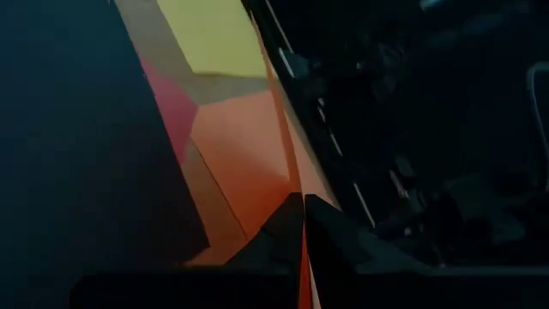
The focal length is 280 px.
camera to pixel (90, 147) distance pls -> 6 in.
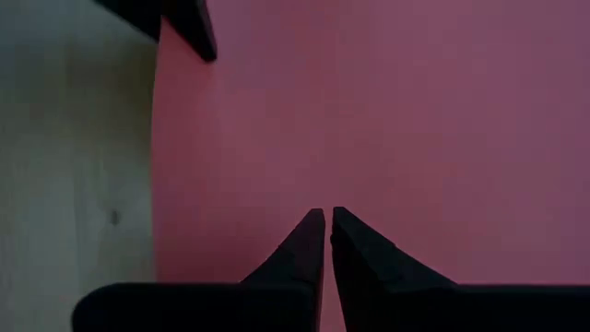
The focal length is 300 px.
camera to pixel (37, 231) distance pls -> 5 in.
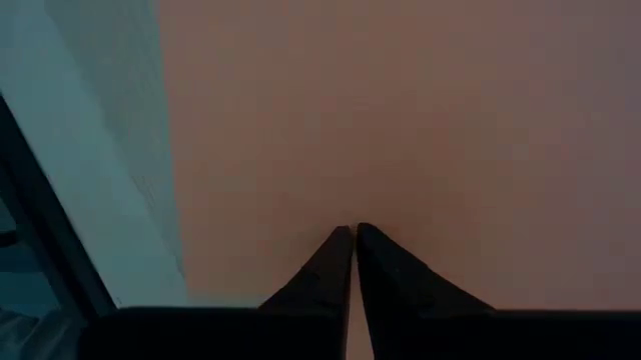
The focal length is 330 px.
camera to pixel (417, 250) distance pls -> 5 in.
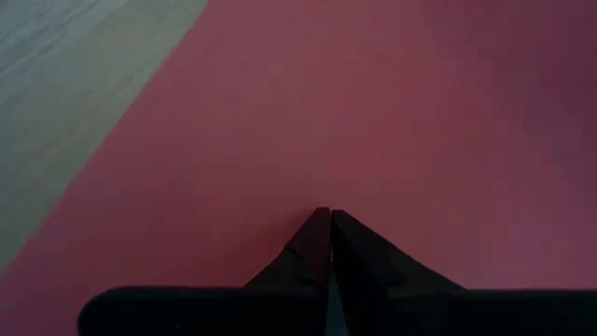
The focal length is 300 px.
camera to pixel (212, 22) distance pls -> 4 in.
